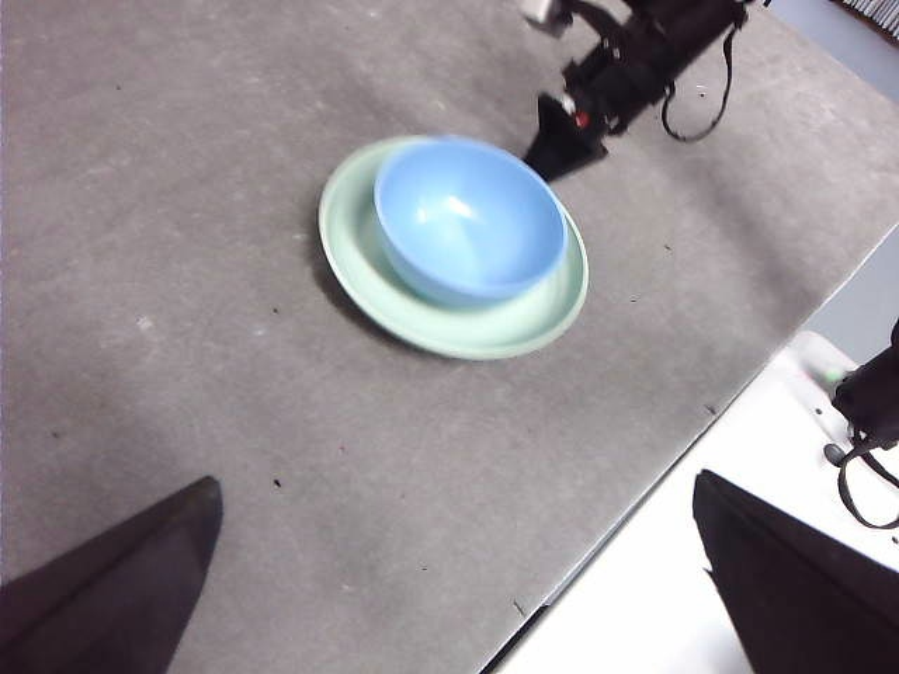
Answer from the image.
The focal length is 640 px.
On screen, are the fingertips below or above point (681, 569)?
The fingertips appear above point (681, 569) in the photo.
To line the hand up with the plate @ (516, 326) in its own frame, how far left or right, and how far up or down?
In the tool frame, pointing the fingers straight at the plate @ (516, 326) calls for a shift of 1.6 inches to the right and 3.5 inches down.
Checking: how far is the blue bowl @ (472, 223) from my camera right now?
Measured from the camera, the blue bowl @ (472, 223) is 20.4 inches away.
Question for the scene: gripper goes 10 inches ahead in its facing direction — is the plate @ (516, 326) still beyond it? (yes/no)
Yes.
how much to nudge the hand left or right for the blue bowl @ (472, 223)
The left-right offset of the blue bowl @ (472, 223) with respect to the end effector is 0.4 inches to the right.
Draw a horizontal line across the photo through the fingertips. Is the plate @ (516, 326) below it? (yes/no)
No.
